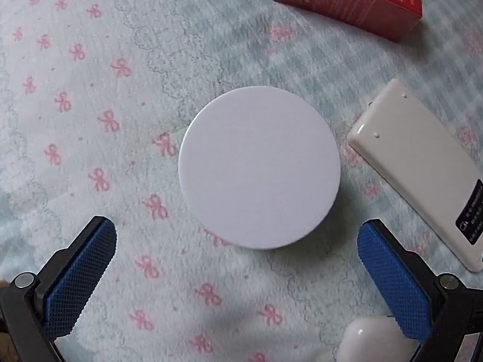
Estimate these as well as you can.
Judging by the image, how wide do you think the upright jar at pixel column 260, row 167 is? My estimate is 6.7 centimetres.
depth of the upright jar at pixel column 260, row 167 Approximately 11.7 centimetres.
